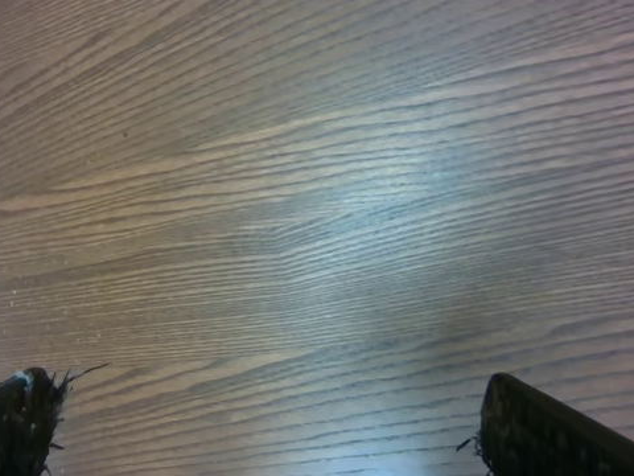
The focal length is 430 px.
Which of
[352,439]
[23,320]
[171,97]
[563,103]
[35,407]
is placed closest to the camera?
[35,407]

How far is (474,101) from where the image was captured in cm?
28.5

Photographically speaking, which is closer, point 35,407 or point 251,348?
point 35,407

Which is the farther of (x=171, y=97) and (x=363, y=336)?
(x=171, y=97)

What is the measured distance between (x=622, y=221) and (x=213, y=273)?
267mm

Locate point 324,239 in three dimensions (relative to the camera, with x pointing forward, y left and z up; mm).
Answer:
(305, -5, -1)

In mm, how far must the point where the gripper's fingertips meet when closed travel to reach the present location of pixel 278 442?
247

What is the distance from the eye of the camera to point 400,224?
0.295m

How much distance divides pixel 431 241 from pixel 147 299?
22.1 cm

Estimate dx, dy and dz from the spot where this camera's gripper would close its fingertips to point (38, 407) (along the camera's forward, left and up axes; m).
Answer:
(-0.011, 0.048, -0.001)

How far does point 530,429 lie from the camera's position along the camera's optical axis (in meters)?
0.081

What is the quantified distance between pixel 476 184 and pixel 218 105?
19.3cm

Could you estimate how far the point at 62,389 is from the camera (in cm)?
35.2

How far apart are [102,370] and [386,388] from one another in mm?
232

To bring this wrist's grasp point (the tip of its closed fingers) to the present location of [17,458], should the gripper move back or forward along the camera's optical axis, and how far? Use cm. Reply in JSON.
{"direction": "back", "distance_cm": 1.8}

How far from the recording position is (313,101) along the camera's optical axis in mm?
307

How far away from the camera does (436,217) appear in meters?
0.290

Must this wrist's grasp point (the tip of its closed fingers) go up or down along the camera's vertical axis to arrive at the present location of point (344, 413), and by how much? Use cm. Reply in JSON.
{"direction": "down", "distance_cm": 8.8}

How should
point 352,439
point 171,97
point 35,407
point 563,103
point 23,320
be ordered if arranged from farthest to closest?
1. point 23,320
2. point 171,97
3. point 352,439
4. point 563,103
5. point 35,407

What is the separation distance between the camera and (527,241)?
0.279 metres

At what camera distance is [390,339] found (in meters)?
0.296

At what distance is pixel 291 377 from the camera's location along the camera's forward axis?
1.019 ft

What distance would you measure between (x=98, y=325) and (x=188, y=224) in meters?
0.120

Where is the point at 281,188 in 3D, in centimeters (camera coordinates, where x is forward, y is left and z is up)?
(31.2, 2.6, 3.6)

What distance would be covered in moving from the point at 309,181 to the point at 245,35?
0.404ft

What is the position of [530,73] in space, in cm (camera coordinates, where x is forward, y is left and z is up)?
(27.9, -13.2, 10.3)

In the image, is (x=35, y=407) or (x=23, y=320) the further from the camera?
(x=23, y=320)
